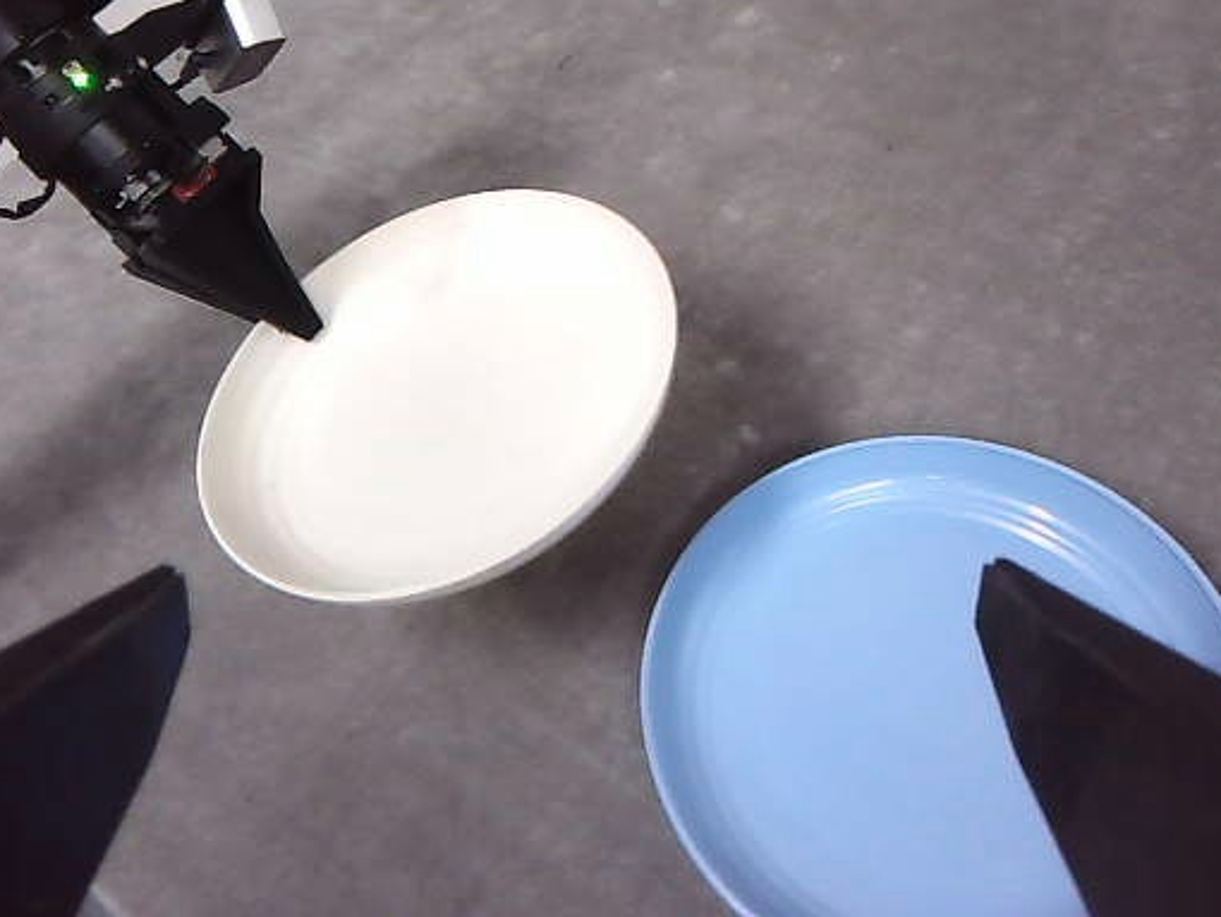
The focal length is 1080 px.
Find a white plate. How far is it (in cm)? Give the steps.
Pixel: (389, 460)
Endpoints: (259, 577), (626, 223)
Apparent size = √((626 - 259)² + (577 - 223)²) = 510 px
Physical size ≈ 19.0 cm
Depth = focal length · physical size / apparent size = 1080 · 19.0 / 510 = 40.2 cm
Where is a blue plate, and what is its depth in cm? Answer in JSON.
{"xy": [831, 755], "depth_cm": 37.9}
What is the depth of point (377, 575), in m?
0.381
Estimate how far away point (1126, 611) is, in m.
0.389
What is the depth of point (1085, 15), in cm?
61.1
